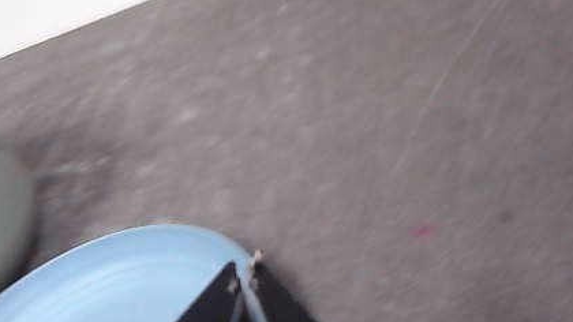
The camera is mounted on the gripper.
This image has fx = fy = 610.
Query: How big a vertical shift, in the end effector's frame, aims the gripper at the wide shallow matte blue plate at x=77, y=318 in millimeters?
Result: 129 mm down
Query: Relative to my gripper, is the wide shallow matte blue plate on the left or the right?
Result: Left
